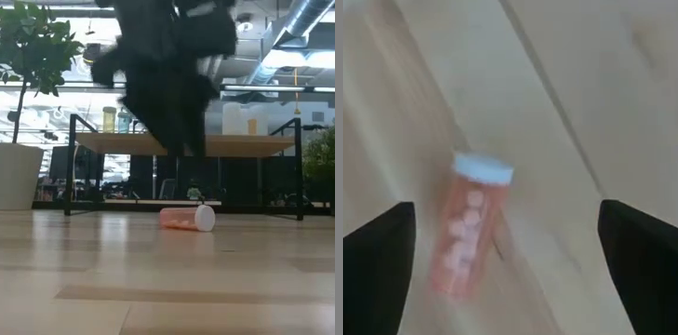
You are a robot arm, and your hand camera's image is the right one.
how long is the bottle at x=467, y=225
7.1 cm.
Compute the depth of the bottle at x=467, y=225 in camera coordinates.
18.5 cm.
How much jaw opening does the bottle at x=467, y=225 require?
2.8 cm.
